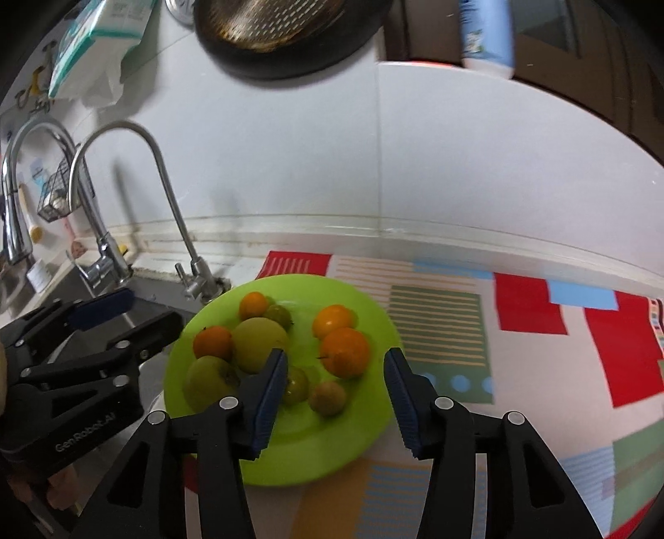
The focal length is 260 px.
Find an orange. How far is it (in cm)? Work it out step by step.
Location: (344, 348)
Edge pixels: (319, 353), (370, 353)
Span in pixels = 370 - 319 = 51 px
Real span: about 3.9 cm
Distance from the camera = focal length * real span / span in pixels = 260 * 3.9 / 51 = 19.9 cm
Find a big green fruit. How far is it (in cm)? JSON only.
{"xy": [254, 336], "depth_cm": 19.2}
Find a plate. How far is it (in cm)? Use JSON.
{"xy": [310, 446], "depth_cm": 15.4}
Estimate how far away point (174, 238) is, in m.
0.393
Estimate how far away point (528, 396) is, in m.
0.166
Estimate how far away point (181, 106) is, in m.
0.240
